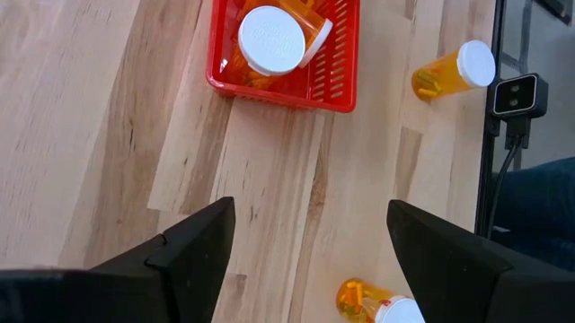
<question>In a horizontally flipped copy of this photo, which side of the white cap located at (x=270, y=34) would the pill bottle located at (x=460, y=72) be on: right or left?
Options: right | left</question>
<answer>left</answer>
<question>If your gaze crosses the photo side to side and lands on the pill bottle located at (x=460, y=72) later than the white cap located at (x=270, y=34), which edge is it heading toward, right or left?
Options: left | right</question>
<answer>right</answer>
